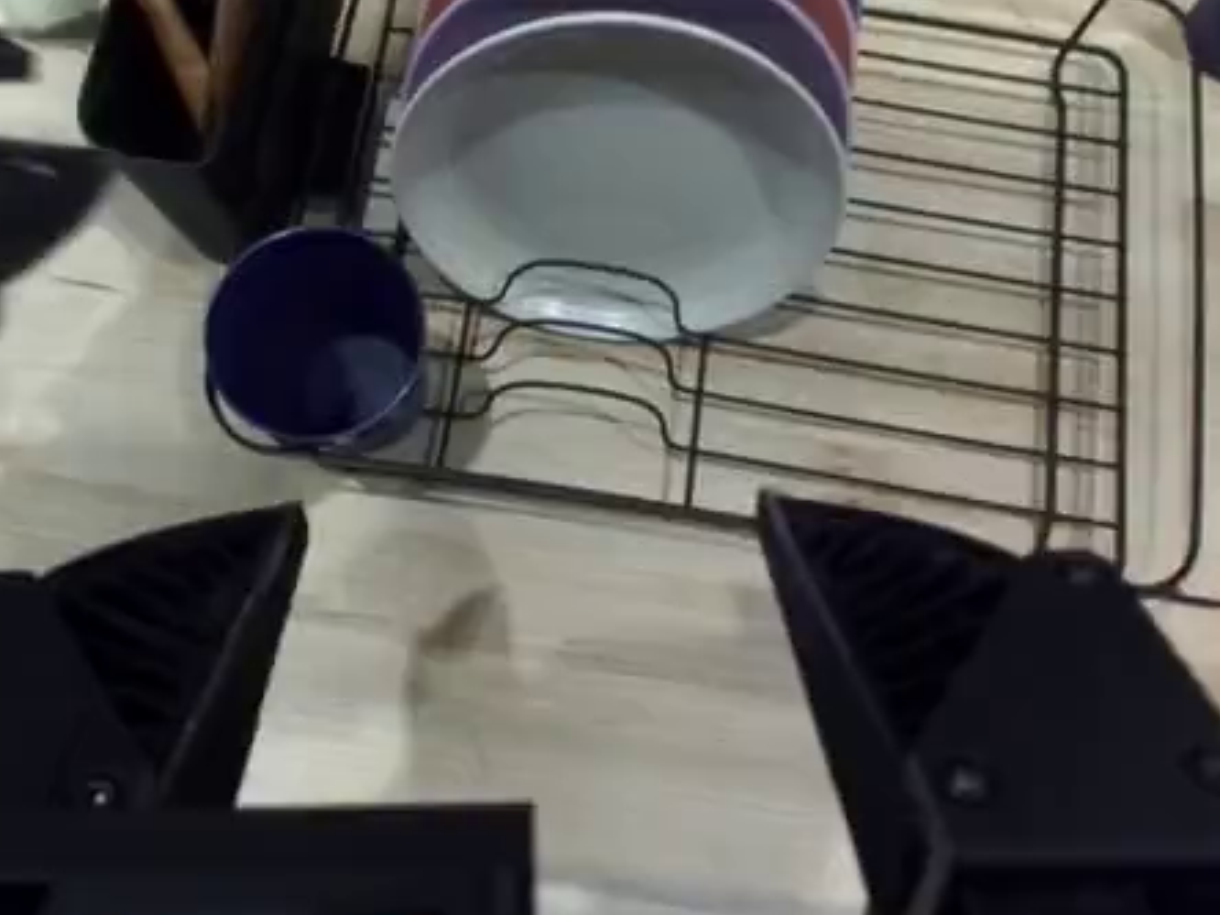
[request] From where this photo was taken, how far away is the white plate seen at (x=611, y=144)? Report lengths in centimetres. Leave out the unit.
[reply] 38.5
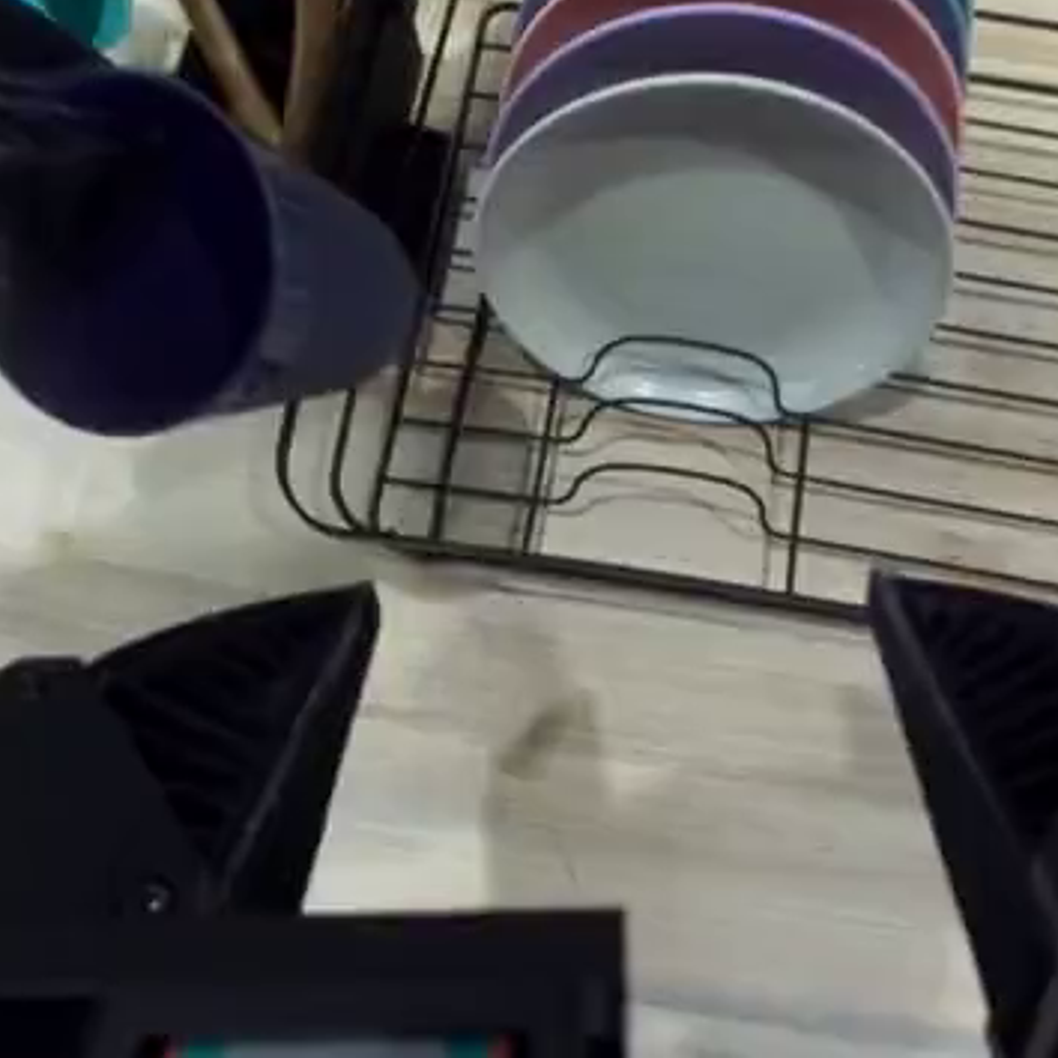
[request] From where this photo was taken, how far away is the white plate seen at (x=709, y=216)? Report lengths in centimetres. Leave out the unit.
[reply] 39.9
